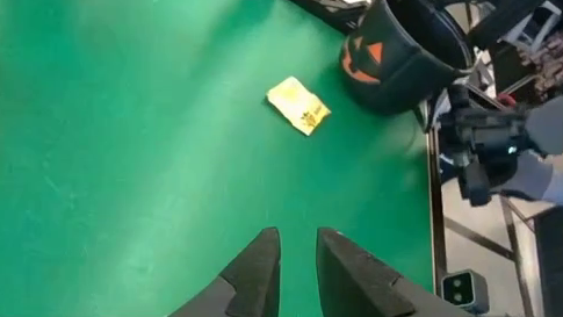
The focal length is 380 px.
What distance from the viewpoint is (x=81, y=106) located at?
0.374m

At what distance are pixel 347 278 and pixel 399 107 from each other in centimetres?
54.3

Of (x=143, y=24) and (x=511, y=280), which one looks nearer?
(x=143, y=24)

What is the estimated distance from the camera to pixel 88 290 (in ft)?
0.958

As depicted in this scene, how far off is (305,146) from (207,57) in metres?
0.174

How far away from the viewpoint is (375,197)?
1.683ft

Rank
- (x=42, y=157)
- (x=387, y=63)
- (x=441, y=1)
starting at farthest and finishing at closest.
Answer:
(x=441, y=1) → (x=387, y=63) → (x=42, y=157)

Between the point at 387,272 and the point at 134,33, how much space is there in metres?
0.464

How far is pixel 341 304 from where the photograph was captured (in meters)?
0.080

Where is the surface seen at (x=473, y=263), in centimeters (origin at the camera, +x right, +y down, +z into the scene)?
(94.7, 51.9, 186.2)

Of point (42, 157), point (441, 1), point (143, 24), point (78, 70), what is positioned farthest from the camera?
point (441, 1)

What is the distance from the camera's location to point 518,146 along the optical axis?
1.599 ft

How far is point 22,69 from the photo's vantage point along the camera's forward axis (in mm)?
364

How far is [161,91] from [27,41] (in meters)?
0.141

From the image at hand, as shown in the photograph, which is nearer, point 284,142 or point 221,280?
point 221,280

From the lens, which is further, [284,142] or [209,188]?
[284,142]

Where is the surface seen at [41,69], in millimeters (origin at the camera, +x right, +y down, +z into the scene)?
(-243, -90, 374)

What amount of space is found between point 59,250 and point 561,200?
1.939ft

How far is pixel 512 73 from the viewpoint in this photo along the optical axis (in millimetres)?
2727

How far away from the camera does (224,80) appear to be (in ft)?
1.608

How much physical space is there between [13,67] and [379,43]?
1.408 ft

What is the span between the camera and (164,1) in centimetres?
51.2

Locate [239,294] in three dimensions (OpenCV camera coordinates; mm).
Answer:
(-7, 24, 64)
